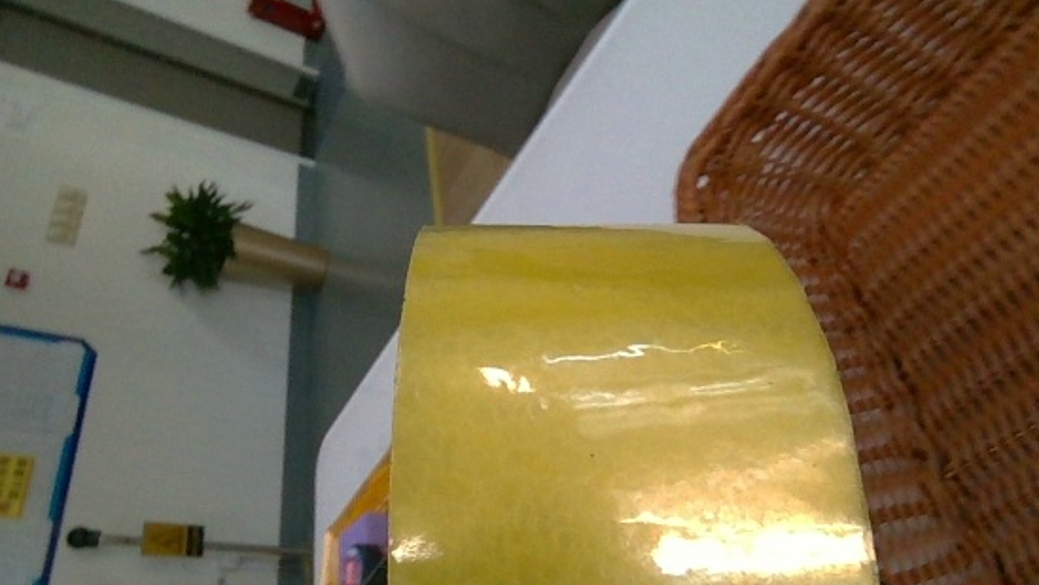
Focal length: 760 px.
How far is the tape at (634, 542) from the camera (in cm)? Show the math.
Actual size ≈ 4.7 cm
Opposite edges: (390, 527), (869, 527)
Size in pixels = 869 - 390 = 479 px
Distance from the camera = focal length · actual size / size in pixels = 760 · 4.7 / 479 = 7.5 cm
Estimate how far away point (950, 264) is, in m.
0.29
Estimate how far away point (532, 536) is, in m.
0.07
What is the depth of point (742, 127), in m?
0.33
